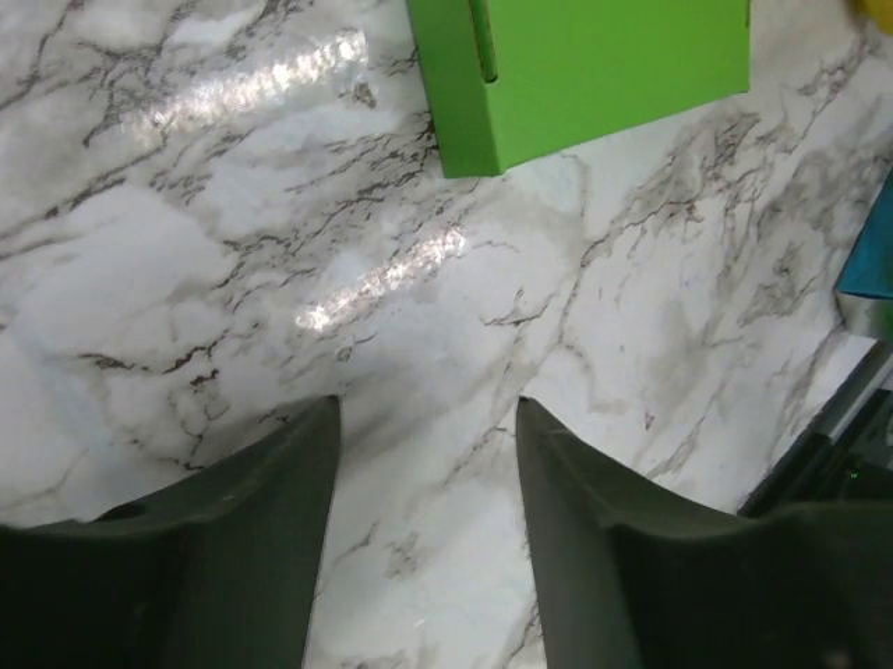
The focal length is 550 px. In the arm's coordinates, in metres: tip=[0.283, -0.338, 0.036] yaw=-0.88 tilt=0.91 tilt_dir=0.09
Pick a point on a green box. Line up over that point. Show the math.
Green box: pixel (528, 77)
Spot straight below the gripper: (390, 394)
Error right in the image ≈ 0.027 m
Error up in the image ≈ 0.087 m
Image right, in the arm's axes = (cos(yaw), sin(yaw)) = (cos(-0.88), sin(-0.88)) = (0.637, -0.771)
Image up, in the arm's axes = (-sin(yaw), cos(yaw)) = (0.771, 0.637)
Move = error right · image right + error up · image up = 0.027 · (0.637, -0.771) + 0.087 · (0.771, 0.637) = (0.084, 0.035) m
Goal = tip + move = (0.283, -0.338) + (0.084, 0.035) = (0.367, -0.303) m
Length of the move = √(0.084² + 0.035²) = 0.091 m
Lined up to begin with (within 0.02 m)? 0.091 ≥ 0.02, so no
